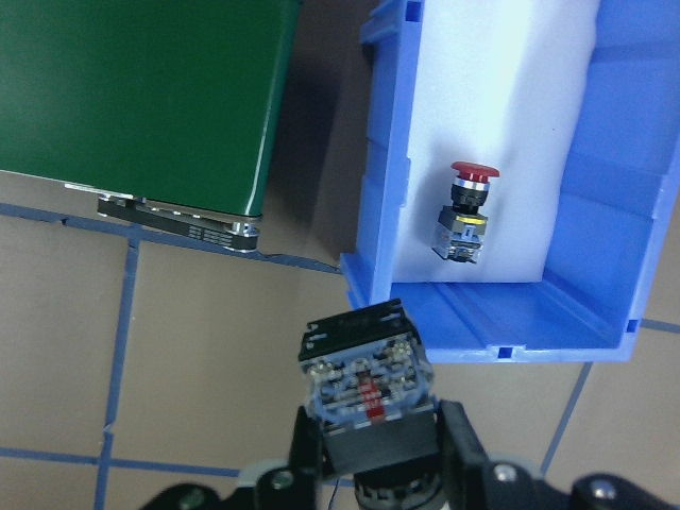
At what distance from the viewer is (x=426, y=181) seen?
0.413 meters

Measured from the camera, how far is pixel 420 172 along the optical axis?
0.409 meters

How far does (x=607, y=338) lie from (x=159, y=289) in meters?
0.372

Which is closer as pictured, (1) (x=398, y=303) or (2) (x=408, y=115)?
(1) (x=398, y=303)

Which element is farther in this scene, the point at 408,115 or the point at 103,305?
the point at 103,305

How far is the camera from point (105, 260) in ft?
1.405

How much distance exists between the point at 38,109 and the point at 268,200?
179 mm

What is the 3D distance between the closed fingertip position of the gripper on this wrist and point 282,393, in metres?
0.351

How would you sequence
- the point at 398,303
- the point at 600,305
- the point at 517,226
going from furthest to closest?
the point at 517,226
the point at 600,305
the point at 398,303

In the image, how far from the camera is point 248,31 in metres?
0.322

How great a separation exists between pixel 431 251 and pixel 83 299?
0.310 meters

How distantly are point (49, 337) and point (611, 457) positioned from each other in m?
0.619

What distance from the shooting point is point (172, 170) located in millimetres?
342

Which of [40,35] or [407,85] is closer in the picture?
[407,85]

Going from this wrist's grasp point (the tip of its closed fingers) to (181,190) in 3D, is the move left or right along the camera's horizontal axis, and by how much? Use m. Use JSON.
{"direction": "left", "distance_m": 0.125}

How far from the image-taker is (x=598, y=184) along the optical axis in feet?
1.277

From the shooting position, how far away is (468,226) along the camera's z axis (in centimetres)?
39.3

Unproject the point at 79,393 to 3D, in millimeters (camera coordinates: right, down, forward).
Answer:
(-247, 130, 463)

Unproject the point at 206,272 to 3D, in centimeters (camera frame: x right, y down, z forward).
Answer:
(-12.2, 1.6, 44.4)

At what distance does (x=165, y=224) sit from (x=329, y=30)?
7.89 inches

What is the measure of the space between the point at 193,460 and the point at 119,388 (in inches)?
4.28

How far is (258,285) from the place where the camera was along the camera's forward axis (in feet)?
1.491

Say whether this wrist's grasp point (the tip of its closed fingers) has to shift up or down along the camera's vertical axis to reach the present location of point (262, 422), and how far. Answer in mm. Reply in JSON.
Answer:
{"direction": "down", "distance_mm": 112}

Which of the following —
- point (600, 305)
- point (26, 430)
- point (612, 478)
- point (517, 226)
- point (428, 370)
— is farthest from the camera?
point (26, 430)

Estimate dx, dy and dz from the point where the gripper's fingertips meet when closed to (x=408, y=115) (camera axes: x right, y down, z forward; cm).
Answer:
(2.7, -13.9, 12.7)

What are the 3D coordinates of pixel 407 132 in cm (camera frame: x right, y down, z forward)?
(3.8, -7.2, 29.0)

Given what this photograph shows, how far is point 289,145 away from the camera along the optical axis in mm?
418
